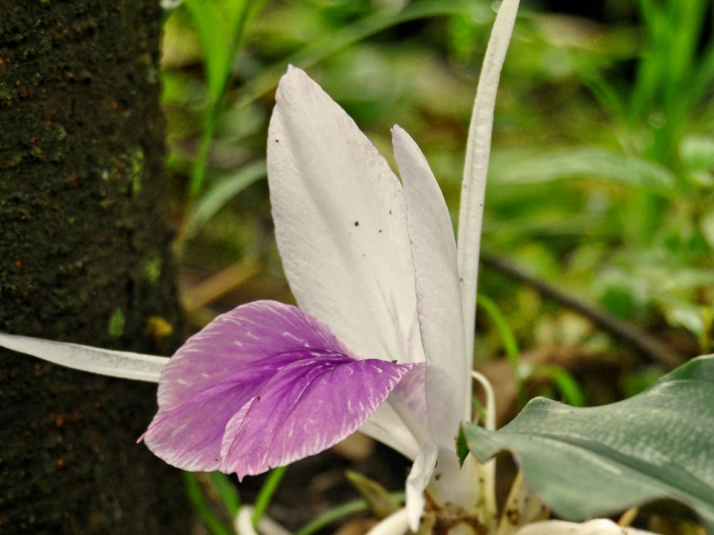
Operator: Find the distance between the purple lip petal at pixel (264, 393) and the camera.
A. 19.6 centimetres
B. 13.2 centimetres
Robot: A. 19.6 centimetres
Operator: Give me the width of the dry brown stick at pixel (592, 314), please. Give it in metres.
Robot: 0.003 metres
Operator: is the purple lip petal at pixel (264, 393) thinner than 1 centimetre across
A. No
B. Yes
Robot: A. No
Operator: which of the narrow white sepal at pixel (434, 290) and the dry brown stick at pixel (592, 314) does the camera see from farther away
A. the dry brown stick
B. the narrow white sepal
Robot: A. the dry brown stick
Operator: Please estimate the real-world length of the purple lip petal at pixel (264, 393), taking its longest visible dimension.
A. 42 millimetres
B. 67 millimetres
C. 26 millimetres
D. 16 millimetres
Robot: A. 42 millimetres
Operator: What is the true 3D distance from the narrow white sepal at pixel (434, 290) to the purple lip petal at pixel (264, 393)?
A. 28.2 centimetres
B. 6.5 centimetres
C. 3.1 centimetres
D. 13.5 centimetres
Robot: C. 3.1 centimetres
